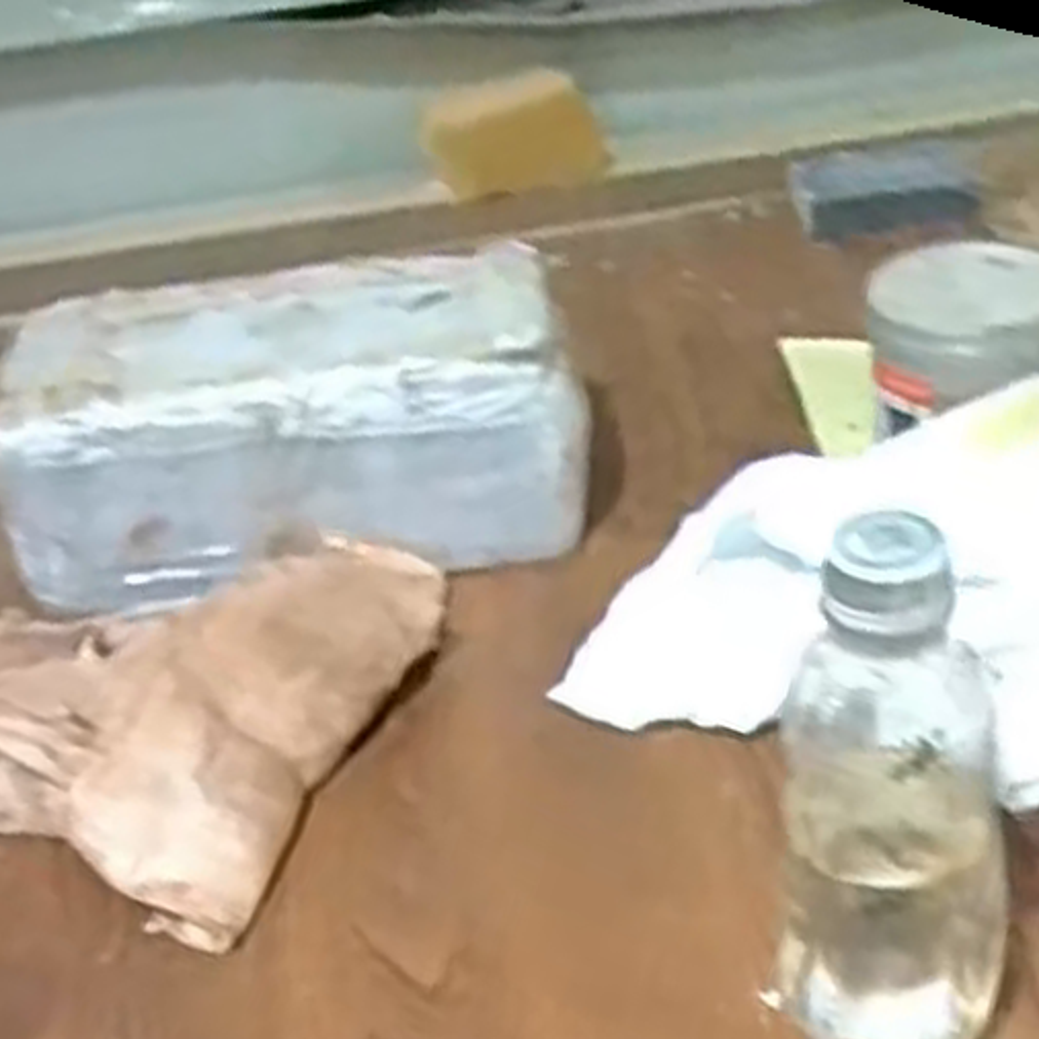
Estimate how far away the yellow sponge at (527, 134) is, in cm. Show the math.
Edges: (430, 158), (597, 119)
Real span ≈ 11.3 cm
Span in the image = √((597 - 430)² + (158 - 119)²) = 171 px
Focal length ≈ 1620 px
Distance = focal length × real span / span in the image = 1620 × 11.3 / 171 = 107.1 cm
